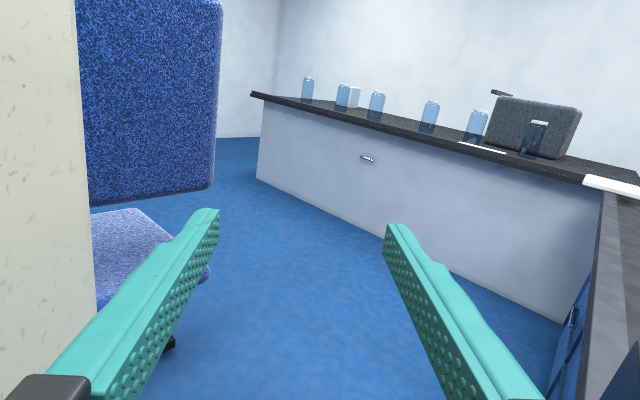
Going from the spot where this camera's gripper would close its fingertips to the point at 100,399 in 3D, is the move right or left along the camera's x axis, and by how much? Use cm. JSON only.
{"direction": "left", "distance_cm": 3.6}

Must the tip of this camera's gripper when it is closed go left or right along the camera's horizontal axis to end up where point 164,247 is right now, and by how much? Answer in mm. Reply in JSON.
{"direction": "left", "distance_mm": 48}

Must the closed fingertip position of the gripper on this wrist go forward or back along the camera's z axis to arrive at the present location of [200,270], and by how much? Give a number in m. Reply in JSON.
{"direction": "back", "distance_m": 0.035}

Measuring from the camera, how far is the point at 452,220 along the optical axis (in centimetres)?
231.4

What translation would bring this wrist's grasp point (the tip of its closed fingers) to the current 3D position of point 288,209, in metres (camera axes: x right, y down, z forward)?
(-0.266, 0.067, 2.772)

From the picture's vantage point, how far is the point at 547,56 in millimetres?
3138

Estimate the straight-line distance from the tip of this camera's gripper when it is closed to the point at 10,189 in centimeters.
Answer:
18.8

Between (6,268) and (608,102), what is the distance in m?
3.916

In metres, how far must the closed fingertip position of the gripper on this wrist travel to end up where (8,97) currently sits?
0.191

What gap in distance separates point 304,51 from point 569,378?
4.845m

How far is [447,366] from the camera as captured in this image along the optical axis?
0.312 feet

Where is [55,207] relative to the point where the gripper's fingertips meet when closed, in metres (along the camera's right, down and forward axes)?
(-0.189, -0.010, 0.085)

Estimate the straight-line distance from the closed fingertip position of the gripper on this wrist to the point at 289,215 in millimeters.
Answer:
2669

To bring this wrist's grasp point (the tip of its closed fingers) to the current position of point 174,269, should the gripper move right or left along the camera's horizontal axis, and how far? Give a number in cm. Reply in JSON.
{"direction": "left", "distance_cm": 3.9}

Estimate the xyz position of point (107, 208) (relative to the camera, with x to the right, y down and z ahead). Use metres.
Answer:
(-1.509, 0.060, 2.400)

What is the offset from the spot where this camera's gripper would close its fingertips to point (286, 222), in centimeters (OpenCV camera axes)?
(-25.8, 16.3, 251.6)

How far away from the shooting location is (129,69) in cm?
67.1

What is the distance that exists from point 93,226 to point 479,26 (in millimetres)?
3818

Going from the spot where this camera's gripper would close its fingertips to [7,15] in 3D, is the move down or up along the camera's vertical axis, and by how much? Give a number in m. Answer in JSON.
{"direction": "up", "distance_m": 0.119}

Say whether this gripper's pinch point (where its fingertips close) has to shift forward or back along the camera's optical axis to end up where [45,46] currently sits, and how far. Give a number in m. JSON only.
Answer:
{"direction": "forward", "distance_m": 0.053}
